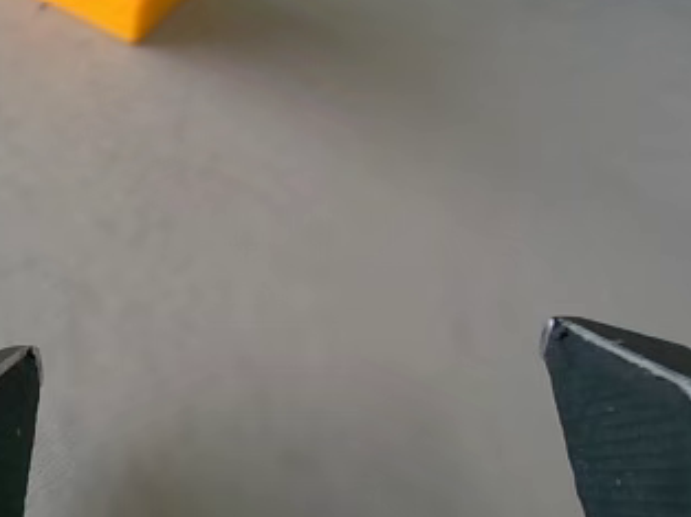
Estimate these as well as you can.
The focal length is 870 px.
Prompt: What depth would a depth sensor at the camera report for pixel <463, 300> (inches)? No need to be exact.
Response: 6

Prompt: What depth would a depth sensor at the camera report for pixel <223, 144> (inches)? No need to be exact.
Response: 6

Prompt: What depth would a depth sensor at the camera report for pixel <117, 291> (inches)? No need to be exact.
Response: 5

Prompt: What depth would a depth sensor at the camera report for pixel <269, 284> (inches)? No need to be exact.
Response: 5

